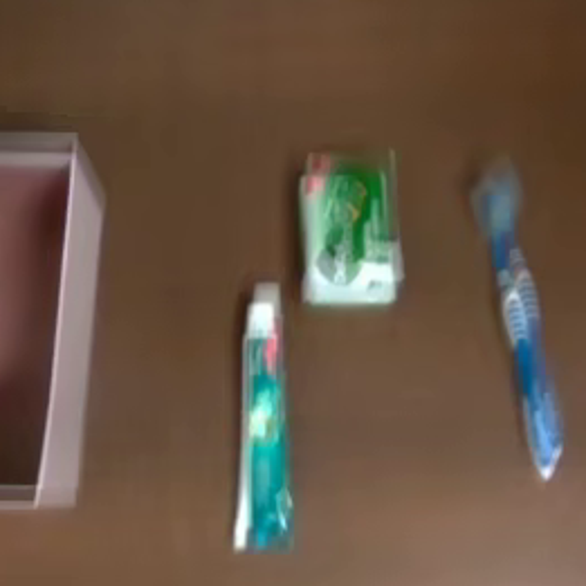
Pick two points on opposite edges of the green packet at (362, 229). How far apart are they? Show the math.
Physical span: about 6.1 cm
Endpoints: (301, 229), (396, 229)
Apparent span = 396 - 301 = 95 px
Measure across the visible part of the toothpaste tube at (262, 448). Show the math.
Physical span: about 16.1 cm
Endpoints: (262, 284), (262, 548)
Apparent span = 548 - 284 = 264 px
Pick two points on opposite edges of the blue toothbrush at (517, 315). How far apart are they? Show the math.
Physical span: about 19.9 cm
Endpoints: (492, 169), (546, 479)
Apparent span = sqrt((546 - 492)^2 + (479 - 169)^2) = 315 px
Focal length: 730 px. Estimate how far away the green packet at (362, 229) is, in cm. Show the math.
Distance from the camera = focal length * physical span / apparent span = 730 * 6.1 / 95 = 46.9 cm
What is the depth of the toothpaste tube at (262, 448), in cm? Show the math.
Distance from the camera = focal length * physical span / apparent span = 730 * 16.1 / 264 = 44.5 cm
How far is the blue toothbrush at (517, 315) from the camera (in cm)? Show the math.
Distance from the camera = focal length * physical span / apparent span = 730 * 19.9 / 315 = 46.1 cm
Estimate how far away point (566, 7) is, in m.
0.56
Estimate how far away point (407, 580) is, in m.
0.42
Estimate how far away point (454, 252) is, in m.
0.49
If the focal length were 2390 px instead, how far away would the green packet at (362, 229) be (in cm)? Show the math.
Distance from the camera = focal length * physical span / apparent span = 2390 * 6.1 / 95 = 153.5 cm
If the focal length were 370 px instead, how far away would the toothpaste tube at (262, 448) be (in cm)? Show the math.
Distance from the camera = focal length * physical span / apparent span = 370 * 16.1 / 264 = 22.6 cm
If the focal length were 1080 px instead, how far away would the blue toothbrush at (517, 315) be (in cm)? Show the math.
Distance from the camera = focal length * physical span / apparent span = 1080 * 19.9 / 315 = 68.2 cm
